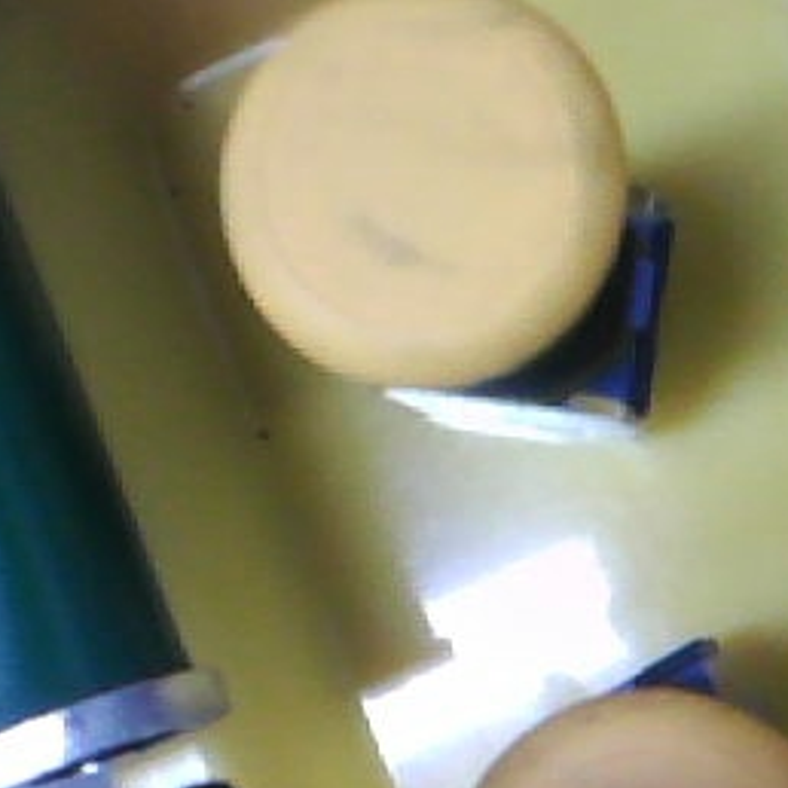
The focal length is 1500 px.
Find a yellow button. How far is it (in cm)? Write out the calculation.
Location: (419, 160)
Edges: (221, 183), (624, 183)
Apparent size = 624 - 221 = 403 px
Actual size ≈ 3.8 cm
Depth = focal length * actual size / apparent size = 1500 * 3.8 / 403 = 14.1 cm
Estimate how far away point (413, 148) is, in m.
0.140
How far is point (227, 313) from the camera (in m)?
0.219
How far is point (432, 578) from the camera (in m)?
0.214
